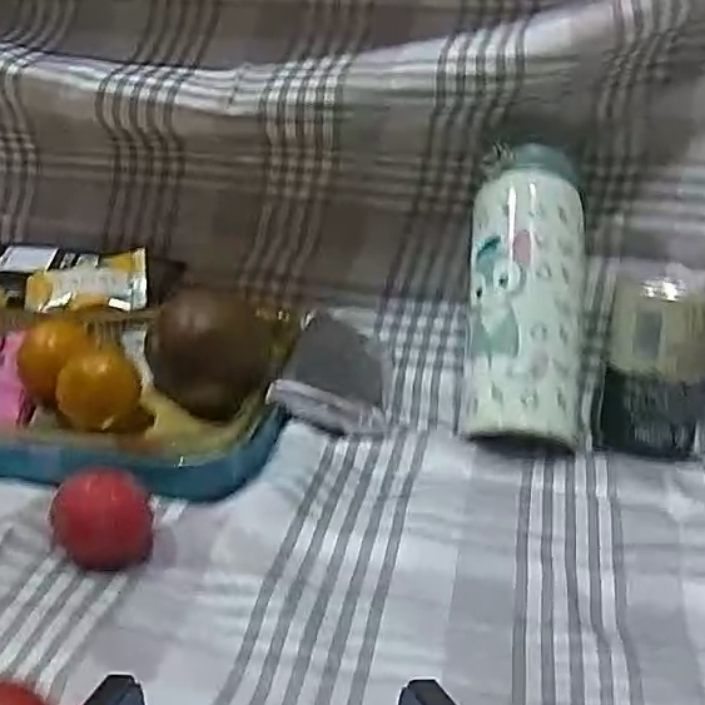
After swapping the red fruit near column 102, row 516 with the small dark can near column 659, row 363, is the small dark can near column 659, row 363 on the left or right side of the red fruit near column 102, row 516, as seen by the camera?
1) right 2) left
2
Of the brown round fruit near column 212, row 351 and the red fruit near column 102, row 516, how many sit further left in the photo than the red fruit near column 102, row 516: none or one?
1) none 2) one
1
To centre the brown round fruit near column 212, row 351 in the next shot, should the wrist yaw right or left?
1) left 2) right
1
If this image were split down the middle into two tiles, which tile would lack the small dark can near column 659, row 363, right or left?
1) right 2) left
2
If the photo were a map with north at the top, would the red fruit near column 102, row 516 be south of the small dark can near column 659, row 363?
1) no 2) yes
2
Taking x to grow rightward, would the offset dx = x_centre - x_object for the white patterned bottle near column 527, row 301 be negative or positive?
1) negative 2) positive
1
